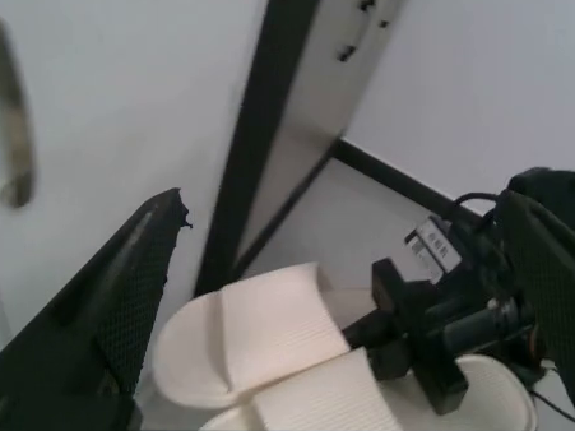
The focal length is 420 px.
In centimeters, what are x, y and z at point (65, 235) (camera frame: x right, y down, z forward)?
(-14.4, 1.3, 27.5)

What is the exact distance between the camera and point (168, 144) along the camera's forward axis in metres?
0.366

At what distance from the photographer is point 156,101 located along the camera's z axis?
0.330 meters

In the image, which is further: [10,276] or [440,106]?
[440,106]

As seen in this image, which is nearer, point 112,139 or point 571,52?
point 112,139

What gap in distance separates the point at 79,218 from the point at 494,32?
36.66 inches

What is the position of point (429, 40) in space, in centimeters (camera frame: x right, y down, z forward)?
(32.8, -40.6, 93.6)

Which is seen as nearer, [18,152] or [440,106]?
[18,152]

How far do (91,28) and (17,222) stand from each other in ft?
0.392

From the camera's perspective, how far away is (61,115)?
0.801 feet

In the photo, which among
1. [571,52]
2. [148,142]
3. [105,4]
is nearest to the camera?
[105,4]

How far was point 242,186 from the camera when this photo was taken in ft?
1.847

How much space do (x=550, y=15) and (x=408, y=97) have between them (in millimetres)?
331

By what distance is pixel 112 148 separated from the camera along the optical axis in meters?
0.297

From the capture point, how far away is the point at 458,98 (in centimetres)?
96.9

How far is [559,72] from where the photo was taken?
84.1 centimetres

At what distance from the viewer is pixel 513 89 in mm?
908

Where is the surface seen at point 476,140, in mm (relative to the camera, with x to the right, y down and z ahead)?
(462, -183, 985)

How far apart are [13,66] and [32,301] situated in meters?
0.141

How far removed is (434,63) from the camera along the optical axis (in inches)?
37.59

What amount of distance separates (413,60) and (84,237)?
887 millimetres

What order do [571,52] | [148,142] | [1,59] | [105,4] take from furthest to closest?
1. [571,52]
2. [148,142]
3. [105,4]
4. [1,59]

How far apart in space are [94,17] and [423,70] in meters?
0.875
